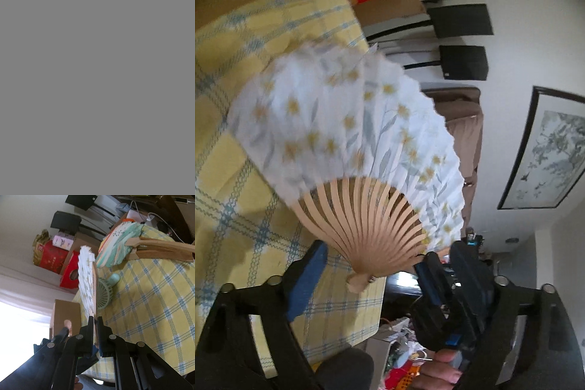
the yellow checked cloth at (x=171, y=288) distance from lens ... 11.4cm.
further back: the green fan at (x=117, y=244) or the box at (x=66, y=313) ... The box.
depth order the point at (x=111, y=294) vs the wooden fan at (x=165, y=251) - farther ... The point at (x=111, y=294).
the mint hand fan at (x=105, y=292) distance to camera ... 21.9cm.
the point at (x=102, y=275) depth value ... 31.0cm.
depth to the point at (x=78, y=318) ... 36.2cm.
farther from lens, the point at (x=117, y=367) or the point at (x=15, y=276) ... The point at (x=15, y=276).
